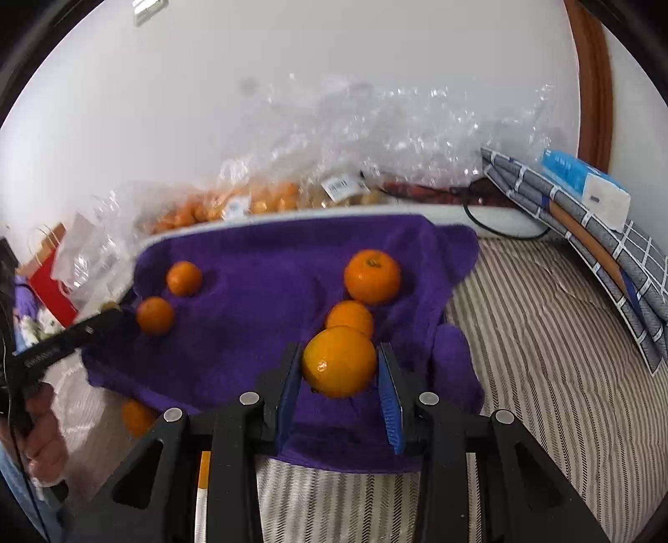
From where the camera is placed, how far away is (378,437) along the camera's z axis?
0.121m

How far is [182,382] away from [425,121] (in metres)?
0.405

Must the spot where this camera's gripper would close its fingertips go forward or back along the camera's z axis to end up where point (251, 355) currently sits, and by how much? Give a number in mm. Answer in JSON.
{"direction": "forward", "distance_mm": 54}

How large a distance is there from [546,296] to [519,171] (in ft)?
0.430

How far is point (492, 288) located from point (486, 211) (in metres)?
0.094

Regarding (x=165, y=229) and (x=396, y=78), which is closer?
(x=396, y=78)

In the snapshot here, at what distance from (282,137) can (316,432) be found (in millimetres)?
391

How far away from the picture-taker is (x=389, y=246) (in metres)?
0.225

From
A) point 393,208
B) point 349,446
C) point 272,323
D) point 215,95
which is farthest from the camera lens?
point 215,95

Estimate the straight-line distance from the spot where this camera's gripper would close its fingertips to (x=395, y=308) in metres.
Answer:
0.075

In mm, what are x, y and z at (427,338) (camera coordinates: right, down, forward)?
(54, 33, 147)

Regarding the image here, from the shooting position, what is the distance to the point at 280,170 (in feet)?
1.173

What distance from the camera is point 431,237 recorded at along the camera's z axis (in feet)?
0.669

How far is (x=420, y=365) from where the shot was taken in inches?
5.55

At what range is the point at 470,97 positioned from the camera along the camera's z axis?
0.924 feet

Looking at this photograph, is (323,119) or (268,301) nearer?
(268,301)

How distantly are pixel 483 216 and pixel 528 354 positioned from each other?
0.152m

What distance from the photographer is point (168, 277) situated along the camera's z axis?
9.36 inches

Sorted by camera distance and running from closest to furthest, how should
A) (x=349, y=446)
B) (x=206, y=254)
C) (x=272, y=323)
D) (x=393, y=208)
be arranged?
1. (x=349, y=446)
2. (x=272, y=323)
3. (x=393, y=208)
4. (x=206, y=254)

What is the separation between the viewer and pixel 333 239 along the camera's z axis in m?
0.253

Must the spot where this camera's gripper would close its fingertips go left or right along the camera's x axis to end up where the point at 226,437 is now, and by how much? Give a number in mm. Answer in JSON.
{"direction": "left", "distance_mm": 32}

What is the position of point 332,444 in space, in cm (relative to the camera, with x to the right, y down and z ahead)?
(-0.3, 7.4, 10.2)

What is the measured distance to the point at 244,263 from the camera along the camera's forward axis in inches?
10.68

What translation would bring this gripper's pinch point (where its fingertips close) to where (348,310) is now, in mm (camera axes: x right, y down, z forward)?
(6, -20, 36)

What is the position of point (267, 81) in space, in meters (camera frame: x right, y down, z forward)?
(-0.112, -0.321, 0.303)

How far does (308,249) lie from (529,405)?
23.9 cm

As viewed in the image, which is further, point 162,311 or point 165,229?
point 165,229
